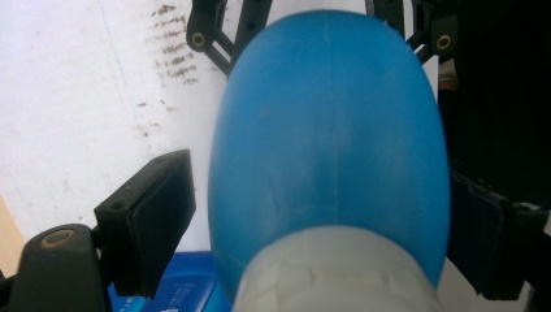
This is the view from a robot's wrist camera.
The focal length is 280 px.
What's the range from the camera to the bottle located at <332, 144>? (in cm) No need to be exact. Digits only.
6
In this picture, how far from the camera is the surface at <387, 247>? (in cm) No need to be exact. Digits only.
6
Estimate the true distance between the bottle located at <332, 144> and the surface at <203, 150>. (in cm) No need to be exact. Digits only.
25
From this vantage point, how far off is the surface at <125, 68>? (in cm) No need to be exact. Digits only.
28
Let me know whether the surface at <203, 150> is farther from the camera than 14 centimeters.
Yes.
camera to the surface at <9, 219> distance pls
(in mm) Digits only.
356
